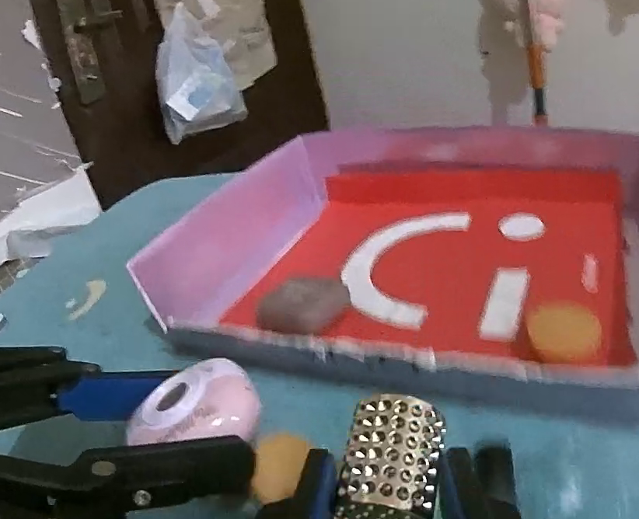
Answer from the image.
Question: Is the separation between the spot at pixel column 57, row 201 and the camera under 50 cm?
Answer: No

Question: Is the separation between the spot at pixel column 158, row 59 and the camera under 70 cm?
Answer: No

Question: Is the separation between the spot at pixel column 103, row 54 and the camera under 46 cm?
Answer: No

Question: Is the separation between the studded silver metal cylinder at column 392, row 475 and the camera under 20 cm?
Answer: Yes

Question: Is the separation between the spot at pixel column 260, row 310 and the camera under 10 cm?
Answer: No

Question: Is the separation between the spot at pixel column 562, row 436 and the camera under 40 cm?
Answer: Yes

